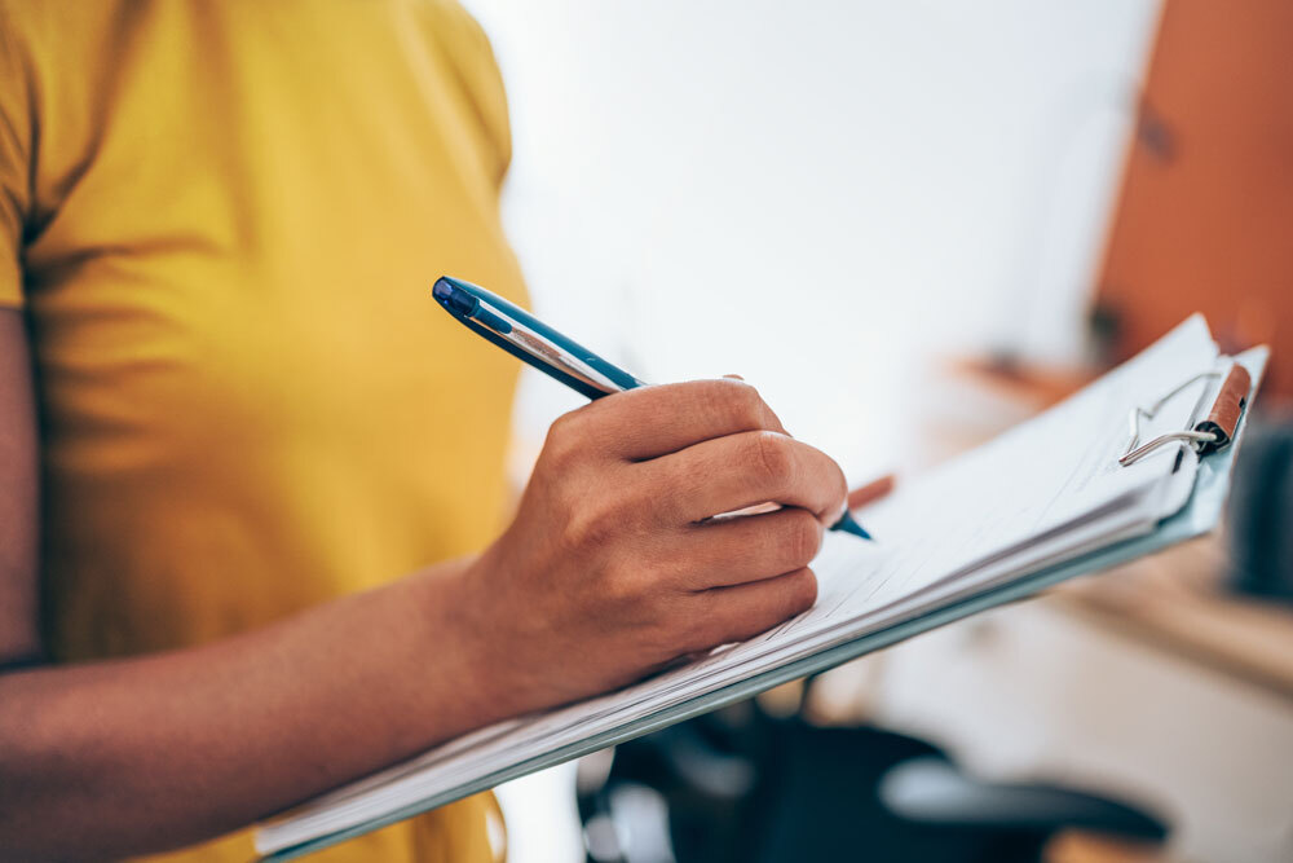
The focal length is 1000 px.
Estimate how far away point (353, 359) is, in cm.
37.7
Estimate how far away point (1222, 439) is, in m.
0.244
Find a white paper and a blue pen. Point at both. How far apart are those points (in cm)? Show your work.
White paper: pixel (883, 575), depth: about 27.8 cm
Blue pen: pixel (547, 349), depth: about 28.2 cm
Offset across the image: about 11.3 cm
Depth offset = 28.2 - 27.8 = 0.4 cm
Straight-line distance = sqrt(offset across the image^2 + depth offset^2) = sqrt(11.3^2 + 0.4^2) = 11.3 cm
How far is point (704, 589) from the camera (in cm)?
28.4
